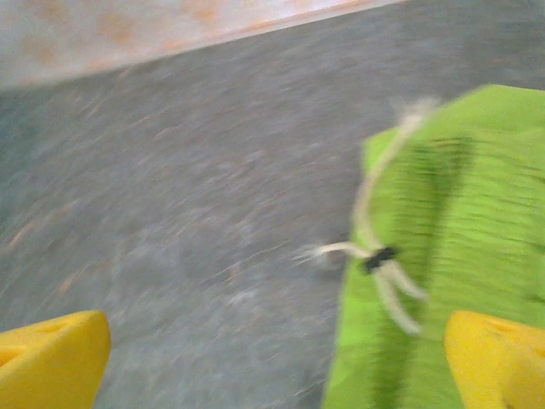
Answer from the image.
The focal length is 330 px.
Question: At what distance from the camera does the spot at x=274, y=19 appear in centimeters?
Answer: approx. 49.1 cm

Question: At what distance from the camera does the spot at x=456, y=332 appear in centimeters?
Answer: approx. 9.0 cm

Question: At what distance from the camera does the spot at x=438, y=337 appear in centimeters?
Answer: approx. 17.8 cm

